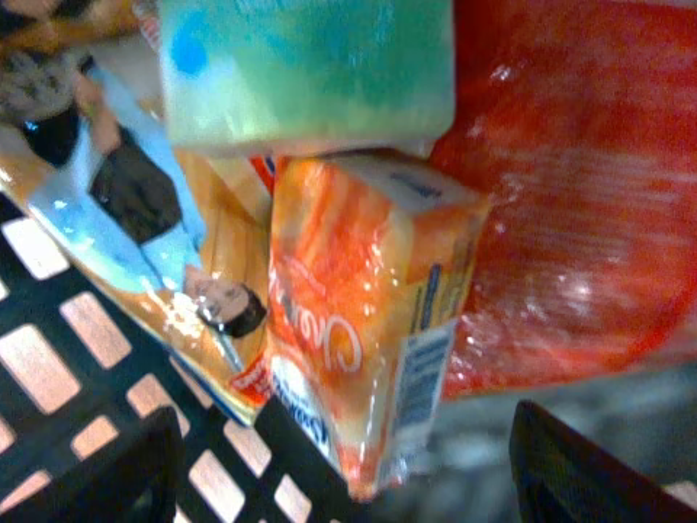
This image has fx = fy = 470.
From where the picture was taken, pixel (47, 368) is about 139 mm away.
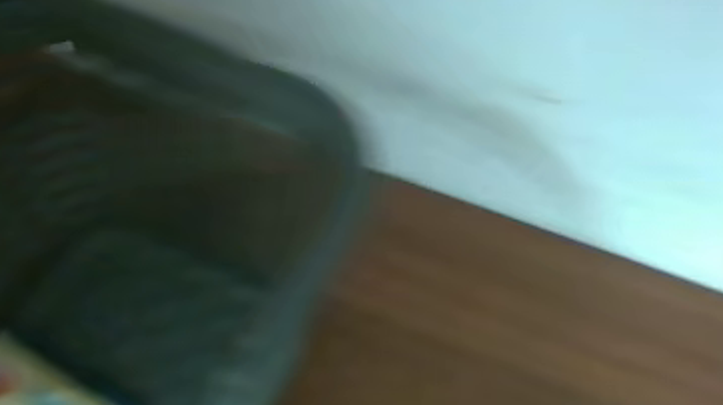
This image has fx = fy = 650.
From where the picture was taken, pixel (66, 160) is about 523 mm away.
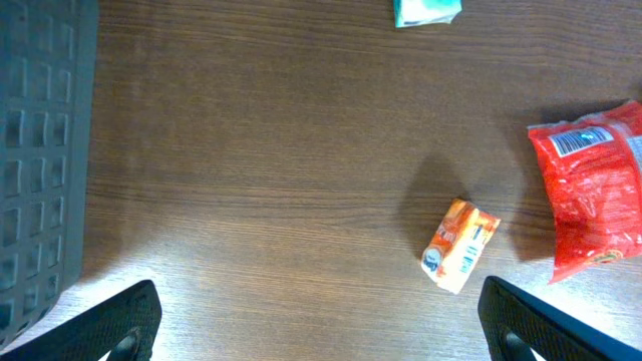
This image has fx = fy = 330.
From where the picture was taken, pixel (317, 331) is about 345 mm away.
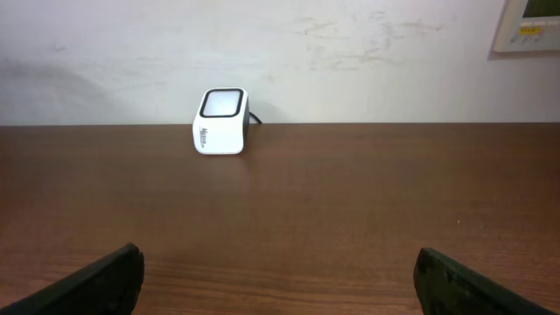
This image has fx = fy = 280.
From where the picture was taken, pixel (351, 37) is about 537 mm away.
